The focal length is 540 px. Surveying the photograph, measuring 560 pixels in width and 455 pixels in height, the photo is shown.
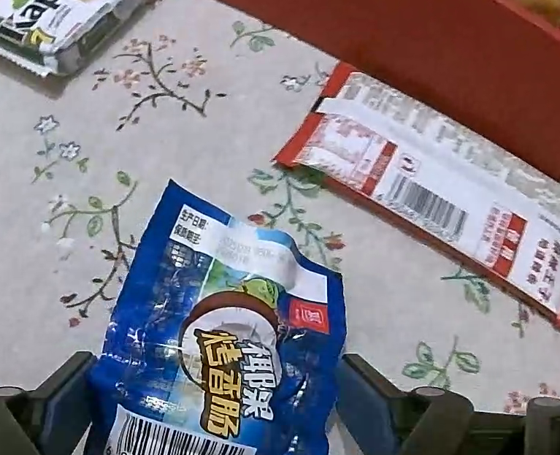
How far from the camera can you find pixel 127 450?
117 millimetres

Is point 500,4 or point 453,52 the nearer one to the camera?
point 500,4

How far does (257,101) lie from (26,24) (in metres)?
0.108

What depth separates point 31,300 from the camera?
0.575 feet

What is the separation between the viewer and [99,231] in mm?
190

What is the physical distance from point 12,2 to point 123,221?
0.407 feet

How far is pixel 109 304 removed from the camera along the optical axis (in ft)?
0.585

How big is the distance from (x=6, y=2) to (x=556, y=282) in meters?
0.266

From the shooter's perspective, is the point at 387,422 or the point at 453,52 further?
the point at 453,52

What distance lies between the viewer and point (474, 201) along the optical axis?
0.201 meters

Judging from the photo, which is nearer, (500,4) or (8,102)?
(500,4)

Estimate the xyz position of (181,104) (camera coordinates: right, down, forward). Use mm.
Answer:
(-40, -51, 218)

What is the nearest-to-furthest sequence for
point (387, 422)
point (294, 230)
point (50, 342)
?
point (387, 422), point (50, 342), point (294, 230)

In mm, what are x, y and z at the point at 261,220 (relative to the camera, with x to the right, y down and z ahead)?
(-7, -3, 199)

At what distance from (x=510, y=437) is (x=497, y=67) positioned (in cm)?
15.0

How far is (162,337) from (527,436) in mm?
87

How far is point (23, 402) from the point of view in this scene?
9.2cm

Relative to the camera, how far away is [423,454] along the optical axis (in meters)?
0.075

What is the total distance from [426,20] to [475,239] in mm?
85

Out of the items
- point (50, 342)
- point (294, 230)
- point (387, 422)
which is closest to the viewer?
point (387, 422)

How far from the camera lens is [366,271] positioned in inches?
7.63

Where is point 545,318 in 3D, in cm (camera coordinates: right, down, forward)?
(10.5, 3.5, 19.3)

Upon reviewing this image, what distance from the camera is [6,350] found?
166 mm
